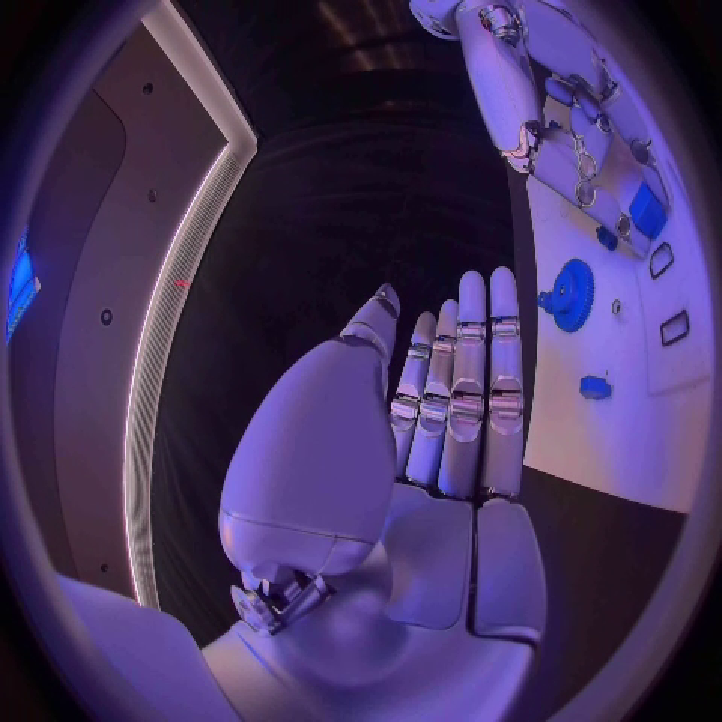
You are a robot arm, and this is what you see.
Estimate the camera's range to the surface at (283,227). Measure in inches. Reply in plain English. Around 31 inches.
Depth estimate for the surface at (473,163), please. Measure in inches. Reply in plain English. The camera is 24 inches from the surface at (473,163).
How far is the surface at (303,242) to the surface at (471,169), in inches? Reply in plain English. approx 28 inches
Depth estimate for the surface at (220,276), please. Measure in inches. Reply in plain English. Estimated at 34 inches.
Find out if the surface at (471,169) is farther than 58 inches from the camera no
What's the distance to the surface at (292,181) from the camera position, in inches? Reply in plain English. Roughly 34 inches.
